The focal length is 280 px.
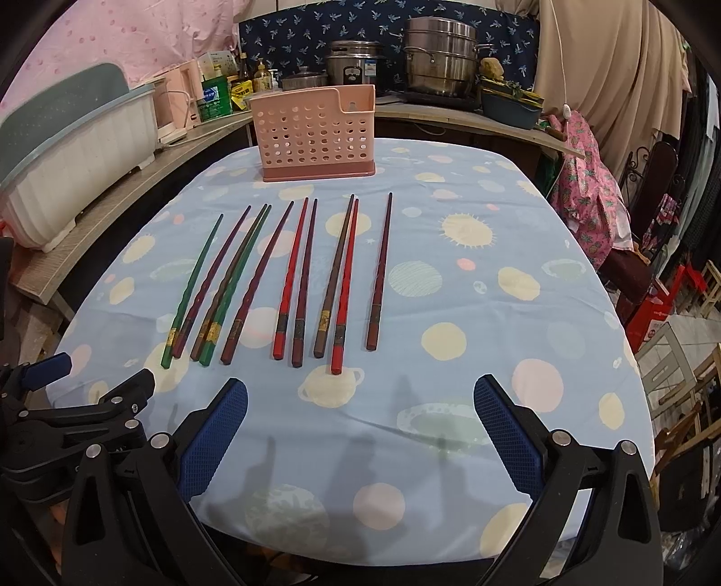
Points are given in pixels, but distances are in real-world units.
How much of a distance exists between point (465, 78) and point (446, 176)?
28.03 inches

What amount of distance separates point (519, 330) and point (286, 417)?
19.4cm

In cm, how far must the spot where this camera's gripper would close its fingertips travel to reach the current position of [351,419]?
5.6

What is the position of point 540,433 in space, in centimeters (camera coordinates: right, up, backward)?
(5.5, -4.0, -6.7)

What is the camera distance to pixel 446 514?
125 millimetres

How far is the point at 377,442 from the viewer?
15.9 cm

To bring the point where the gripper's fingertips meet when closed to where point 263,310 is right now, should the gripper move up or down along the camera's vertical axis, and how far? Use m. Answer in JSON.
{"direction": "up", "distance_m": 0.030}

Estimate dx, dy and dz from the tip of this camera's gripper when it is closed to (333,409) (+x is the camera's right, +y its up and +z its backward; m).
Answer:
(-0.020, -0.033, -0.045)

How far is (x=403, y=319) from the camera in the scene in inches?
8.71

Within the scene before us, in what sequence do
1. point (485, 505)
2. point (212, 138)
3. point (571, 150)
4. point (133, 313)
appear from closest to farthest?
1. point (485, 505)
2. point (133, 313)
3. point (212, 138)
4. point (571, 150)

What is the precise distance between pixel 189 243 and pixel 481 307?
0.348 m

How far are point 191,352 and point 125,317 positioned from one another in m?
0.128

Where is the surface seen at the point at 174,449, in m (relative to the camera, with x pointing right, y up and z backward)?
(-0.056, -0.044, -0.061)

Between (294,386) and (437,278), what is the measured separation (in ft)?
0.512

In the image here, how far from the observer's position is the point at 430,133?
76.6cm

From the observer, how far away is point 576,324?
0.209m

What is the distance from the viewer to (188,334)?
21.5 cm

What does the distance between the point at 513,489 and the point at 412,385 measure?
10.3cm

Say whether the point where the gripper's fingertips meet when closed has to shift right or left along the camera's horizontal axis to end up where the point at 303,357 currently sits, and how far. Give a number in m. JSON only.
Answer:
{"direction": "left", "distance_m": 0.044}

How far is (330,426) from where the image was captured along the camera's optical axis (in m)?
0.166

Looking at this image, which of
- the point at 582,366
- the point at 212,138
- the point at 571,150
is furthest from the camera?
the point at 571,150

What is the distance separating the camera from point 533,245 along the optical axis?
11.24 inches

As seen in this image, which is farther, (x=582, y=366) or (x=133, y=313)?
(x=133, y=313)

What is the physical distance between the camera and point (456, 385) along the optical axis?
182 millimetres

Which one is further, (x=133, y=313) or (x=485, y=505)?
(x=133, y=313)

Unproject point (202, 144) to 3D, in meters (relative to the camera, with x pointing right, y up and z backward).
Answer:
(-0.353, 0.351, -0.471)

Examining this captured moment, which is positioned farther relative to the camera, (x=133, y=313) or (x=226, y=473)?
(x=133, y=313)
